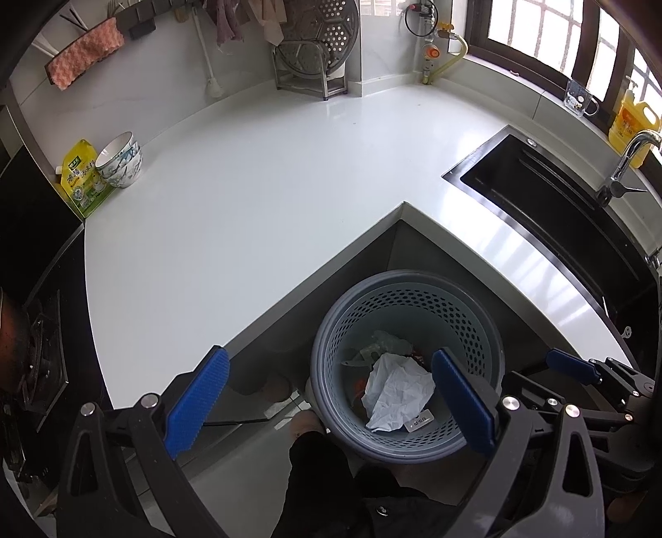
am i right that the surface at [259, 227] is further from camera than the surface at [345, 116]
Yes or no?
No
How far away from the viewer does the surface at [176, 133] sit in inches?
19.6 inches
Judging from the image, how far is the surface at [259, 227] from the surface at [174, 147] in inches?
16.9 inches
